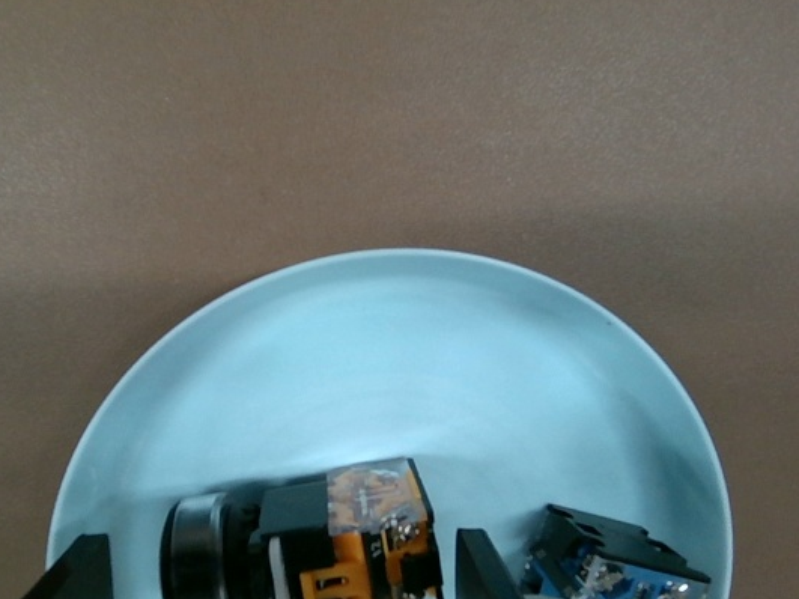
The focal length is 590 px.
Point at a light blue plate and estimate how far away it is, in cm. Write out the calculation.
Position in the image: (474, 367)
Edge pixels: (71, 463), (718, 463)
Size in the image = 718 - 71 = 647 px
Real size ≈ 16.9 cm
Distance = focal length × real size / size in the image = 590 × 16.9 / 647 = 15.4 cm
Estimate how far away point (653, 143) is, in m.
0.160
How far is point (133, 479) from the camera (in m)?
0.163
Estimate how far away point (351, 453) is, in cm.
16.9
